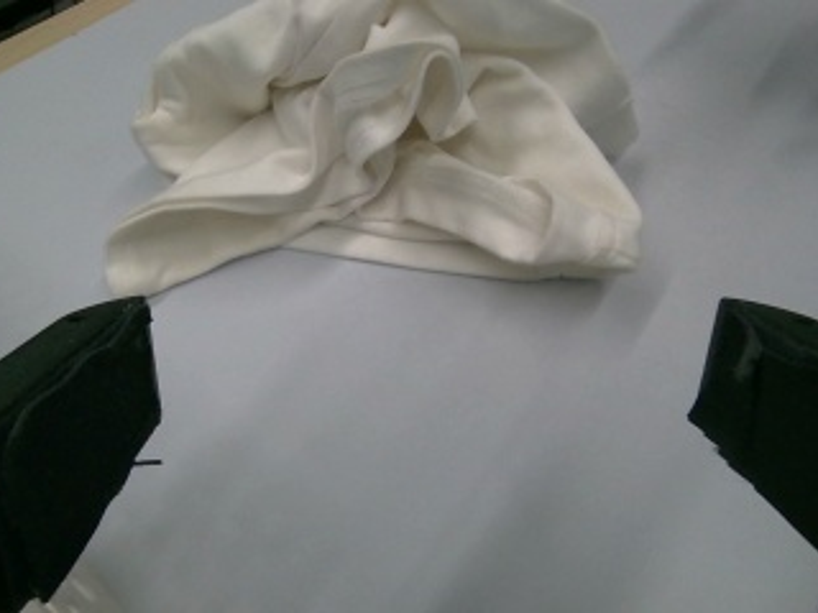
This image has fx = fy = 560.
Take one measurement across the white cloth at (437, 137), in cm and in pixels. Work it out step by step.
Physical span ≈ 21.9 cm
Opposite edges: (144, 149), (634, 130)
Apparent span = √((634 - 144)² + (149 - 130)²) = 490 px
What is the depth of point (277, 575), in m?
0.17
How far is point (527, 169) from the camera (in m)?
0.22
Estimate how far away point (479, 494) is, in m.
0.17
